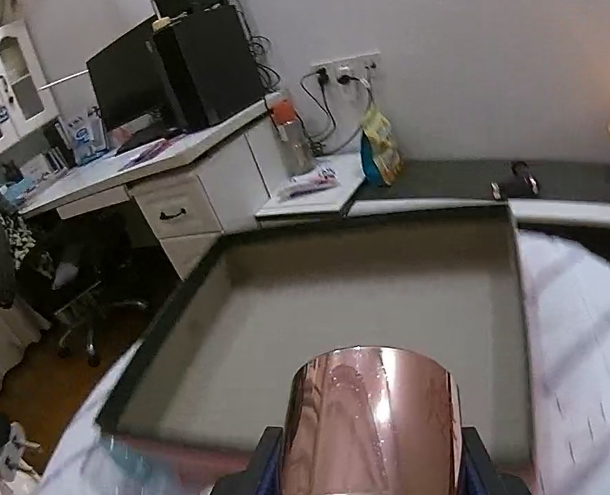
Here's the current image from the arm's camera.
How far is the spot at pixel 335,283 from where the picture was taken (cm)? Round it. ~39 cm
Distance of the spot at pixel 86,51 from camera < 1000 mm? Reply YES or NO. NO
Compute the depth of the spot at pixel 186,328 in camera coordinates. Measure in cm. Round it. ~37 cm
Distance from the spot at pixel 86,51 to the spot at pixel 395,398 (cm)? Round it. ~227 cm
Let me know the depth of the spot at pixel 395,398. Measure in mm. ~91 mm
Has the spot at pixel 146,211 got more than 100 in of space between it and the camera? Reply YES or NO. NO
